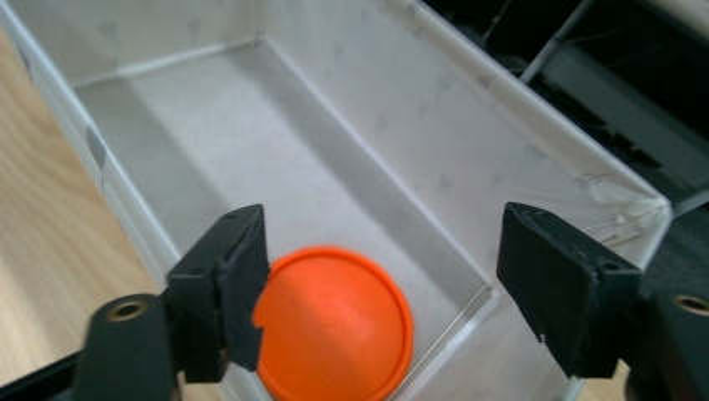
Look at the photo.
Input: What's the straight distance from the spot at pixel <529, 229> over to the spot at pixel <408, 32>?
(A) 47.3 cm
(B) 19.5 cm
(C) 30.4 cm
(D) 73.5 cm
Output: (C)
Input: The spot at pixel <510, 167> — depth?
(A) 20.8 cm
(B) 51.5 cm
(C) 32.7 cm
Output: (C)
Input: i need the depth for the spot at pixel <408, 32>
(A) 104.7 cm
(B) 34.0 cm
(C) 59.7 cm
Output: (B)
Input: Guess how far the spot at pixel <529, 229> is from the lens.
(A) 4.6 cm
(B) 8.5 cm
(C) 2.5 cm
Output: (B)
Input: Depth estimate for the spot at pixel <97, 274>, please.
(A) 21.8 cm
(B) 11.1 cm
(C) 30.6 cm
(D) 15.5 cm
Output: (C)
Input: Which is at a greater distance from the camera, the spot at pixel <549, 136> or the spot at pixel <163, 177>?
(A) the spot at pixel <163, 177>
(B) the spot at pixel <549, 136>
Output: (A)
Input: Compute the depth of the spot at pixel <72, 49> in camera coordinates.
(A) 20.0 cm
(B) 69.6 cm
(C) 37.3 cm
Output: (C)
